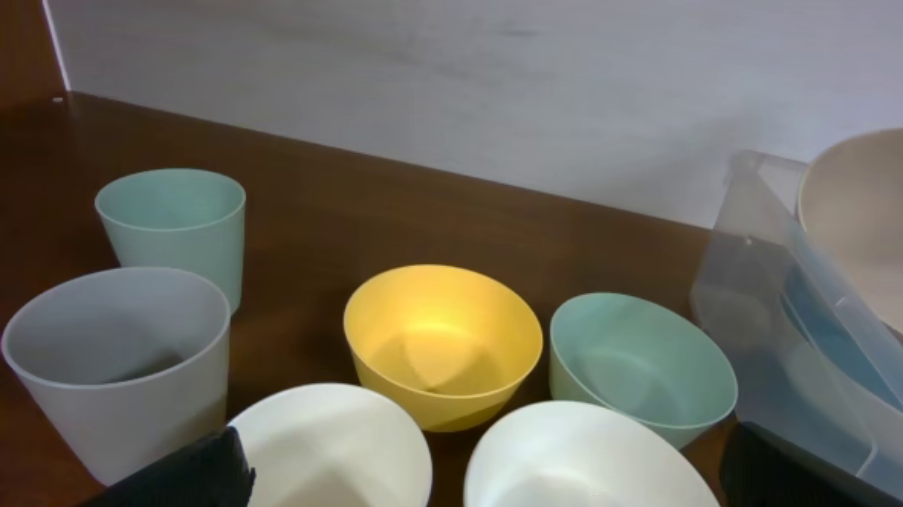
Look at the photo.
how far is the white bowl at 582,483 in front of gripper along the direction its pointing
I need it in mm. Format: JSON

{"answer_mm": 122}

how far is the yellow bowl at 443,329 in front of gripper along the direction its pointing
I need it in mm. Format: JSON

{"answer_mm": 235}

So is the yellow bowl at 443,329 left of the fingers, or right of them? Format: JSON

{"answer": "left"}

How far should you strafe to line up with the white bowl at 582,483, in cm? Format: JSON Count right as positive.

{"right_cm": 5}

